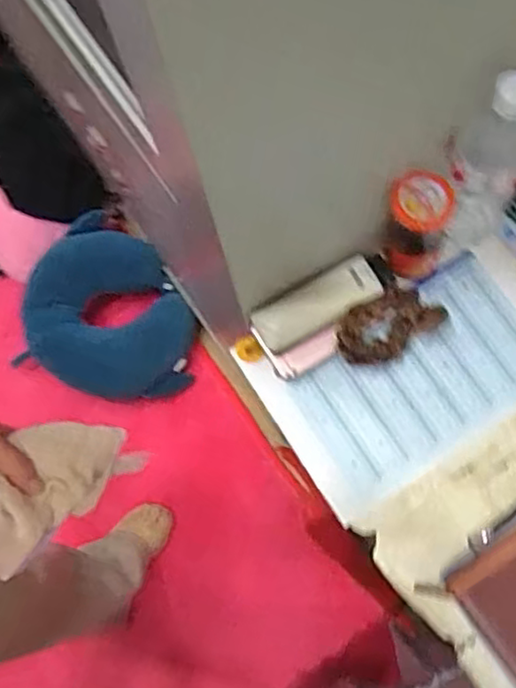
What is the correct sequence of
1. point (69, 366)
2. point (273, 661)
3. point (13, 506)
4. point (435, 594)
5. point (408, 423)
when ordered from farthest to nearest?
point (69, 366), point (273, 661), point (408, 423), point (435, 594), point (13, 506)

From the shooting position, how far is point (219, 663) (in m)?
1.14

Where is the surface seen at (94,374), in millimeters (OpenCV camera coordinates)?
(-297, 62, 1303)

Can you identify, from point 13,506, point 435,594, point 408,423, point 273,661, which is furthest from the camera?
point 273,661

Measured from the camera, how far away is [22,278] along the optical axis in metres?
1.37

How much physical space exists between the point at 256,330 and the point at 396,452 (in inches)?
7.45

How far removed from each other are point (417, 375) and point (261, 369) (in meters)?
0.16

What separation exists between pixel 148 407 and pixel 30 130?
0.57 metres

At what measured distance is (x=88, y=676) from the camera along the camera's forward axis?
3.675 feet

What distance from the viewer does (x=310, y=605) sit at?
1.14 meters

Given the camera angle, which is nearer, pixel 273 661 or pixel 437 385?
pixel 437 385

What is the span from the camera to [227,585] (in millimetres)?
1184

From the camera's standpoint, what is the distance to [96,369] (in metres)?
1.30

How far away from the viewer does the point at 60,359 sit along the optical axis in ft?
4.26

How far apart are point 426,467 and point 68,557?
2.134 ft

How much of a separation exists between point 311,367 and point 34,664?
0.76 m

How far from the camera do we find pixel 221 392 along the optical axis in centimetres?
128.6

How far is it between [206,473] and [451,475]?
0.67m

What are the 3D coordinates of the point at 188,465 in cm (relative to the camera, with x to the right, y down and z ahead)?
(-12.5, 23.0, 127.0)

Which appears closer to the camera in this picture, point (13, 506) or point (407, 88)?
point (13, 506)

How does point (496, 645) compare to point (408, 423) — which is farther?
point (408, 423)

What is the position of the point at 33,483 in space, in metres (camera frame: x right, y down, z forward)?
(-0.182, 0.117, 0.574)

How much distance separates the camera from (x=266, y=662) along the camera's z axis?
1.13 metres
